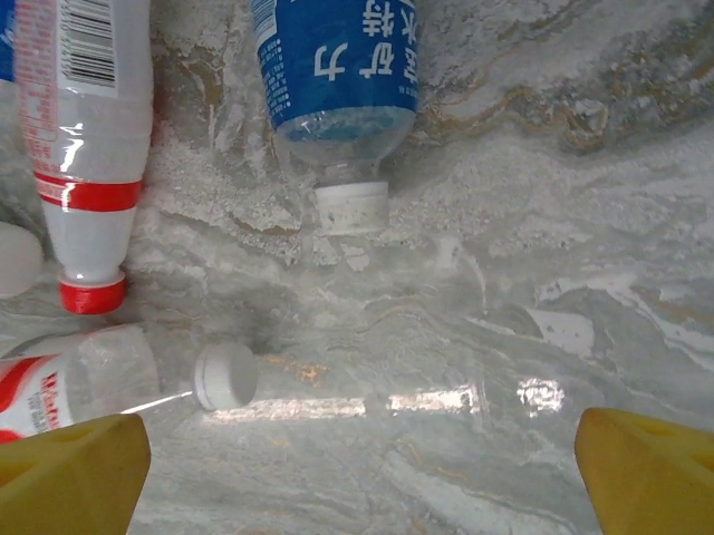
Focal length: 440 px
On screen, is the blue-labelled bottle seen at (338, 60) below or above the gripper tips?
Above
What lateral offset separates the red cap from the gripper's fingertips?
Left 14.3cm
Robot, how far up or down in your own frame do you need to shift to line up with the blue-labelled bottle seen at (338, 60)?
Up 7.3cm
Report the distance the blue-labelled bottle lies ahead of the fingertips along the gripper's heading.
10.1cm
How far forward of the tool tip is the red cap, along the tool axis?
12.8cm
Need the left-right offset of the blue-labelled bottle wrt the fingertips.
Left 0.8cm
